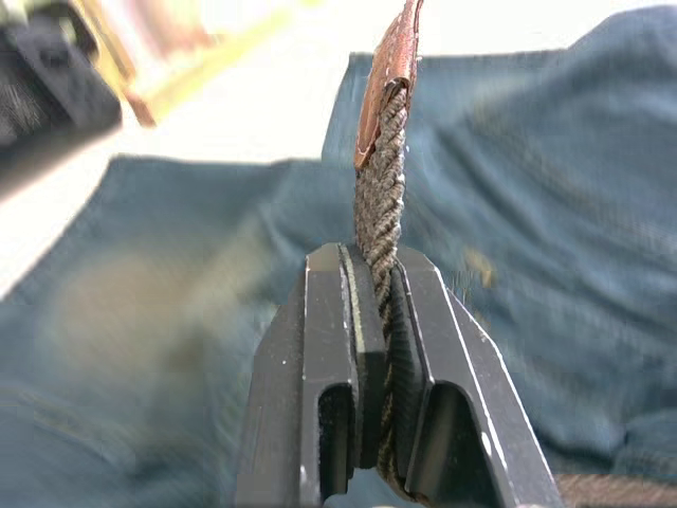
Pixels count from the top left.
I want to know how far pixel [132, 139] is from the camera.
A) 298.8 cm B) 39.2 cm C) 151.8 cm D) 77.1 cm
B

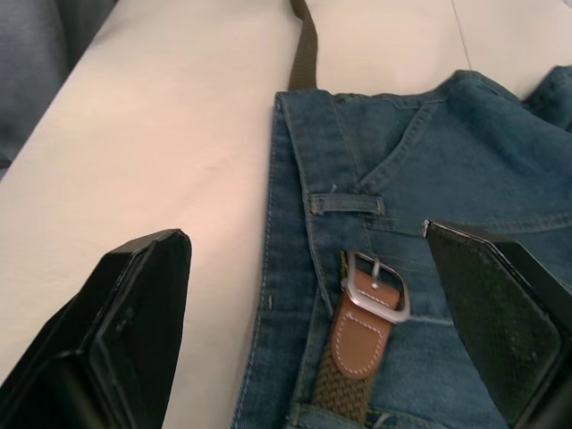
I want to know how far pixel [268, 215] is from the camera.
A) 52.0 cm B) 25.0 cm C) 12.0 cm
B

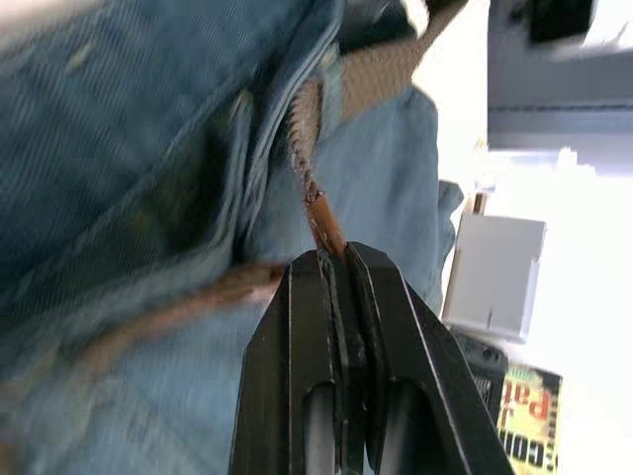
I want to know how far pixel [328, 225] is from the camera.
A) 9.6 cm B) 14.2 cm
A

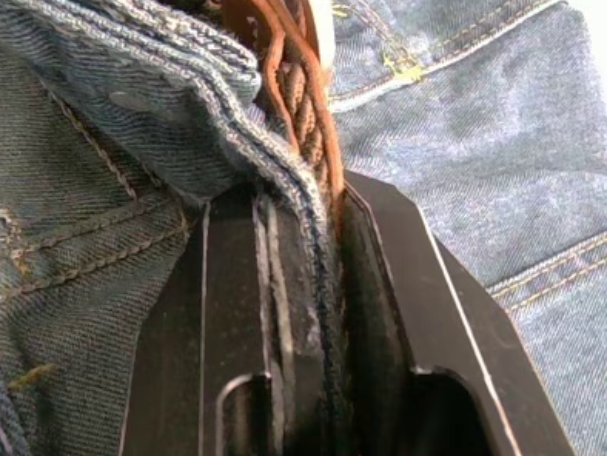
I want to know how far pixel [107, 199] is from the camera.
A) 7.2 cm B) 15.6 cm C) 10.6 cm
C

